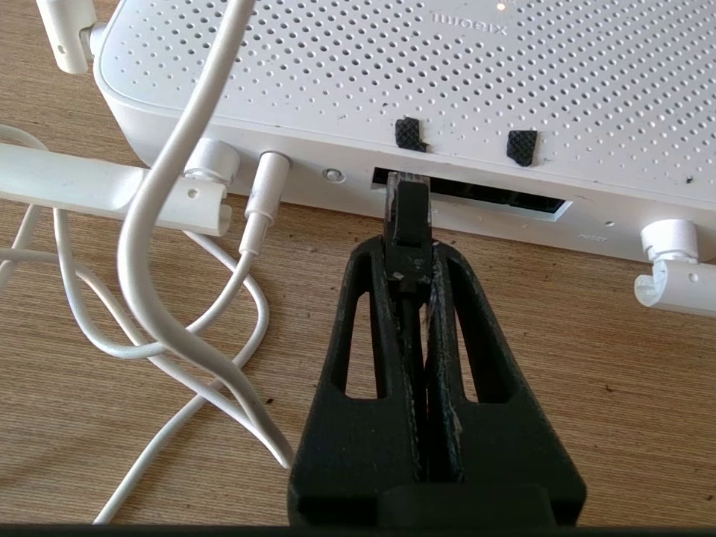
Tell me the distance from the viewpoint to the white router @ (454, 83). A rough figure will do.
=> Somewhere near 13 cm.
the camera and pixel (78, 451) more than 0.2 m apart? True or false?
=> false
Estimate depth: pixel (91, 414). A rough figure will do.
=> About 13 cm.
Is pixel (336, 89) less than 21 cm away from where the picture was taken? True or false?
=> true
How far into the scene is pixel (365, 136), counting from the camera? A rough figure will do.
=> Roughly 12 cm.
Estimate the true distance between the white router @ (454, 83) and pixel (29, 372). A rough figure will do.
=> ~14 cm
